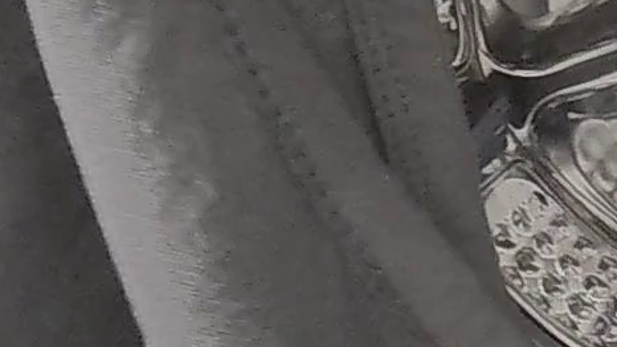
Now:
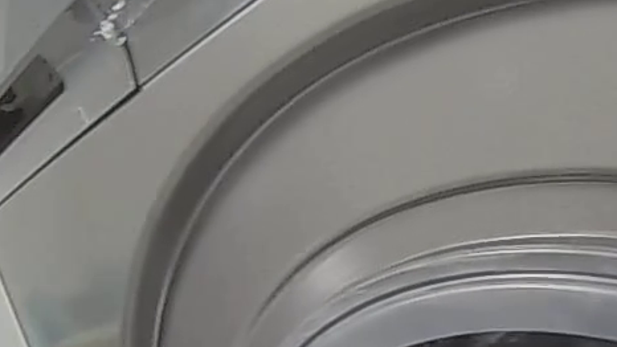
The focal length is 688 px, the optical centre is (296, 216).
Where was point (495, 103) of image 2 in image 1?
out of view
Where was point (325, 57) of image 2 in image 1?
out of view
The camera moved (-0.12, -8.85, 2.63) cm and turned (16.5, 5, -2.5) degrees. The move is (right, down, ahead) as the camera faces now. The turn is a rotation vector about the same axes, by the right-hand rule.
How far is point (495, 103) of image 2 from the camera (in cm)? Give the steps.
Match in image 1: out of view, so can't triangulate
Estimated depth ≈ 16.8 cm
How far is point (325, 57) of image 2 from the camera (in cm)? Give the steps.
Match in image 1: out of view, so can't triangulate
Estimated depth ≈ 19.1 cm
